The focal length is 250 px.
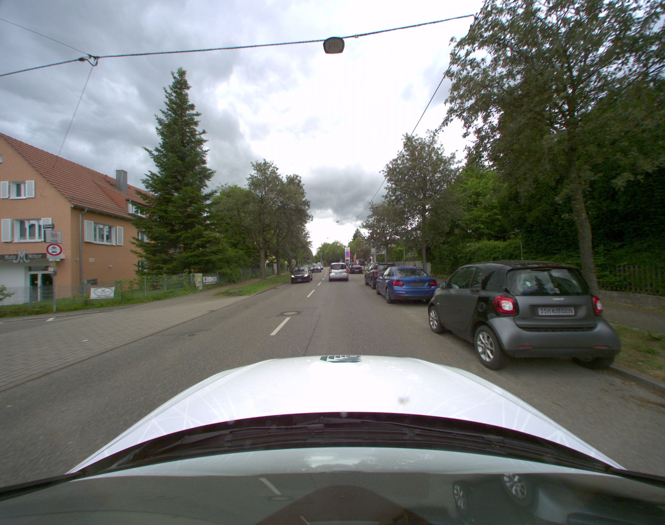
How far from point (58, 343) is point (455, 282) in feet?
28.9

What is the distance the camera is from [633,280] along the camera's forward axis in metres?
6.93

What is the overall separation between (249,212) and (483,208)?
65.3 feet

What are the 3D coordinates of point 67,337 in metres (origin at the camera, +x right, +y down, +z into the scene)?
(-6.72, 1.89, 6.21)

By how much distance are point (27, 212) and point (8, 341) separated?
19.3 m

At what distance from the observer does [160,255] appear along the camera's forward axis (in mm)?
17547

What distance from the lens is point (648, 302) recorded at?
658 cm

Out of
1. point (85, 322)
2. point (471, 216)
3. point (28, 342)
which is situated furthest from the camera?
point (471, 216)

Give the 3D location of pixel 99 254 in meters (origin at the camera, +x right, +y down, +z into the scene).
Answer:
(-19.01, -0.49, 19.91)

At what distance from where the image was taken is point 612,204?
693 centimetres

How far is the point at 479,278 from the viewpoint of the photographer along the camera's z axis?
4005 mm

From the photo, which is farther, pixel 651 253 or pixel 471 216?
pixel 471 216

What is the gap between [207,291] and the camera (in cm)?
1619

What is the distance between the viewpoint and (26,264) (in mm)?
17770

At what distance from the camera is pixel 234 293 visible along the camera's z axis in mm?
13703

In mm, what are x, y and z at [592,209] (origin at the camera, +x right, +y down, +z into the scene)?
(7623, -1526, 7423)

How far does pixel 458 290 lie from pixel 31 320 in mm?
16054

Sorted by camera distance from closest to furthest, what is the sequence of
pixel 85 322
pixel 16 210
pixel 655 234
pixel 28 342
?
pixel 28 342 < pixel 655 234 < pixel 85 322 < pixel 16 210

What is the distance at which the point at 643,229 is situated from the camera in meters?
6.53

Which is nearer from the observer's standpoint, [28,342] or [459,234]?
[28,342]

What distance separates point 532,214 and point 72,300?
77.9 ft

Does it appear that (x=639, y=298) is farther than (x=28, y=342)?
Yes

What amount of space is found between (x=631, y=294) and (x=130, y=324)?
47.5 feet
